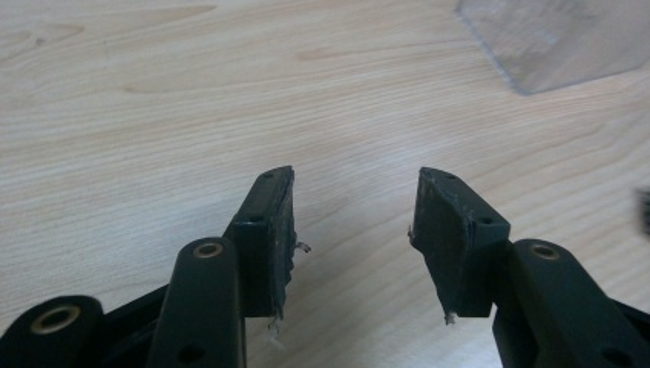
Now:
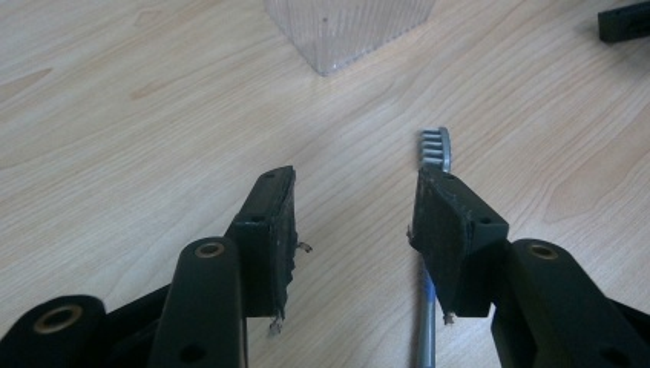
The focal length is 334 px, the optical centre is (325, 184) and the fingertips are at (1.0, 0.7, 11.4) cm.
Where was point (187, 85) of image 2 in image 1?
[363, 61]
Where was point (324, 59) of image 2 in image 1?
[525, 79]
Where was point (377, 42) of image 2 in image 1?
[585, 76]
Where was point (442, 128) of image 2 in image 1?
out of view
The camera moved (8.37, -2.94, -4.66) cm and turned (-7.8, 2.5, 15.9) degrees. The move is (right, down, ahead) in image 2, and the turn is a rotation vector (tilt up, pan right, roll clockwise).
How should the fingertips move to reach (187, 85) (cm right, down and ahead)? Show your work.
Same point in image 1: (363, 61)
Lens distortion: small
Corrected for the turn = (363, 61) rotated by (7.8, -2.5, -15.9) degrees = (307, 3)
Shift in x = 307 - 187 = 120 px
Pixels from centre = 307 - 325 = -18 px
Depth = (focal length × move right - pixels from centre × move ahead) / shift = (334 × 8.37 - (-18) × (-4.66)) / 120 = (2795.58 - 83.88) / 120 = 2711.7 / 120 = 22.6 cm
Right of the camera = (x - centre x) × depth / focal length = (187 - 325) × 22.6 / 334 = -9.3 cm
Down from the camera = (y - centre y) × depth / focal length = (85 - 184) × 22.6 / 334 = -6.7 cm
From the fingertips = (right, down, depth) - fingertips = (-9.3, -6.7, 22.6) - (1.0, 0.7, 11.4) = (-10.3, -7.4, 11.2) cm
Between the fingers? no
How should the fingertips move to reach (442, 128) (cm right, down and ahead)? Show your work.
Same point in image 1: out of view, so can't triangulate
Estimated depth ≈ 20.8 cm
Right of the camera = (x - centre x) × depth / focal length = (442 - 325) × 20.8 / 334 = 7.3 cm
Down from the camera = (y - centre y) × depth / focal length = (128 - 184) × 20.8 / 334 = -3.5 cm
From the fingertips = (right, down, depth) - fingertips = (7.3, -3.5, 20.8) - (1.0, 0.7, 11.4) = (6.3, -4.2, 9.4) cm
Between the fingers? no
